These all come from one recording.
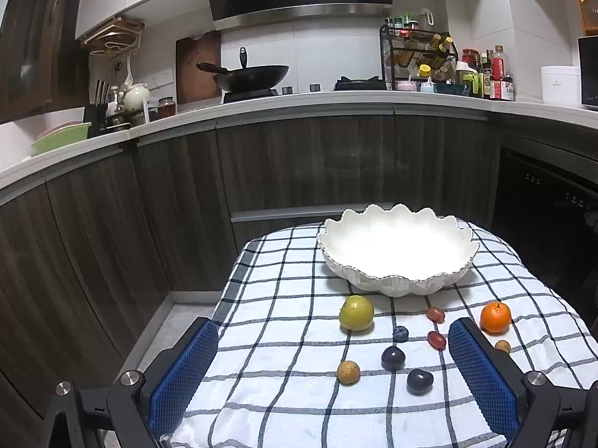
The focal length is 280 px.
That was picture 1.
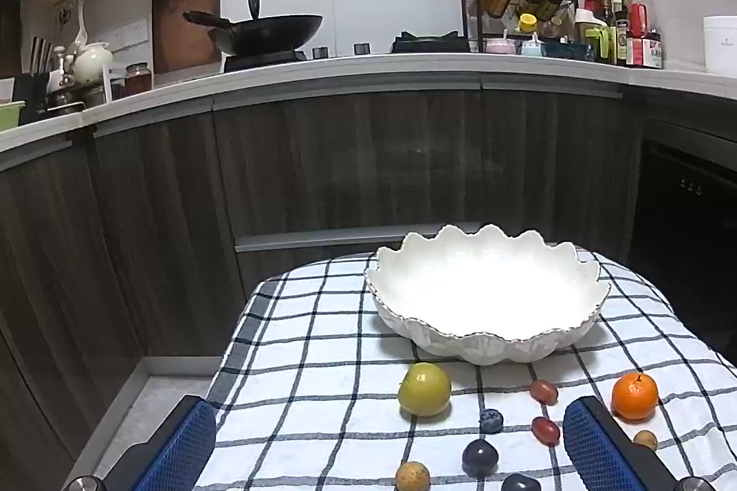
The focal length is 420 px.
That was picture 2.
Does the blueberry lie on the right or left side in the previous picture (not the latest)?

Right.

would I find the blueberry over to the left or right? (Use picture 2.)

Right.

